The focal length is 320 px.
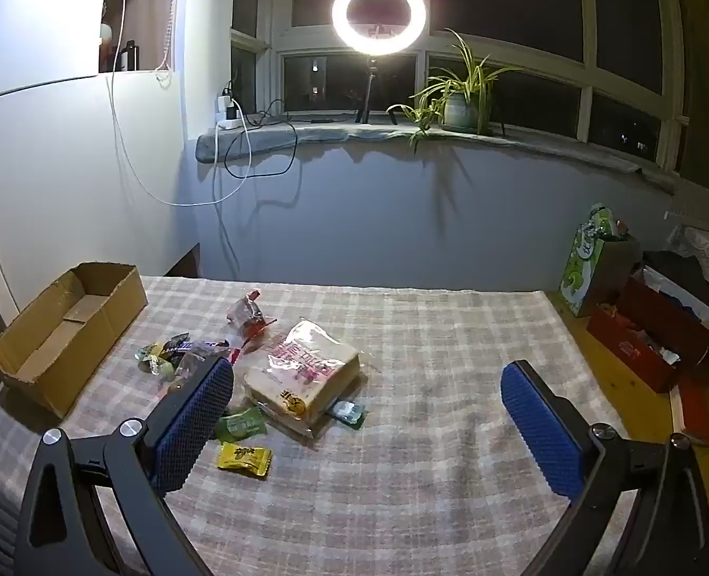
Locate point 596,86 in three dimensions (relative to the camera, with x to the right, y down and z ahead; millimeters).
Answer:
(1236, -1013, 1062)

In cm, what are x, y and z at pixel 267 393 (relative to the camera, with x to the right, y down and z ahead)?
(-7.8, 9.5, 27.3)

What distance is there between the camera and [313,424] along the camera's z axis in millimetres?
281

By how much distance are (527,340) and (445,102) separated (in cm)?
58.2

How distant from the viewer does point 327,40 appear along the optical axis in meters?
1.154

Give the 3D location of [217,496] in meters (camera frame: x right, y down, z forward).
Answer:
(-0.113, 0.172, 0.208)

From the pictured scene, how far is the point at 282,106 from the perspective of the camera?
1361 millimetres

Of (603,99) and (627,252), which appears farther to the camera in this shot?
(603,99)

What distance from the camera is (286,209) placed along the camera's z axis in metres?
0.843

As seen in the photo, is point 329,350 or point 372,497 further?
point 329,350

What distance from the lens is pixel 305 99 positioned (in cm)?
136.7

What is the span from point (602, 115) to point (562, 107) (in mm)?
253

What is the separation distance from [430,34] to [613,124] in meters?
1.105

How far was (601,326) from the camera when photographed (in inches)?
26.44

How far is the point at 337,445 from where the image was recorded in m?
0.262

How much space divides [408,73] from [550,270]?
1.075 meters

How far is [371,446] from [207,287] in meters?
0.355

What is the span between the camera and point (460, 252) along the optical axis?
855 millimetres

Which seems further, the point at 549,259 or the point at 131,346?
the point at 549,259

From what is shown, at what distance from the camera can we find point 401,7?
25.73 inches

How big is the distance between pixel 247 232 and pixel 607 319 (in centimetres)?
102.3

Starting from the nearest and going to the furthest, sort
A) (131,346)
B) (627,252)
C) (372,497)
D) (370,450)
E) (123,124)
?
1. (372,497)
2. (370,450)
3. (131,346)
4. (123,124)
5. (627,252)

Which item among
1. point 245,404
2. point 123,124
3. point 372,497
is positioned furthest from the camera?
point 123,124
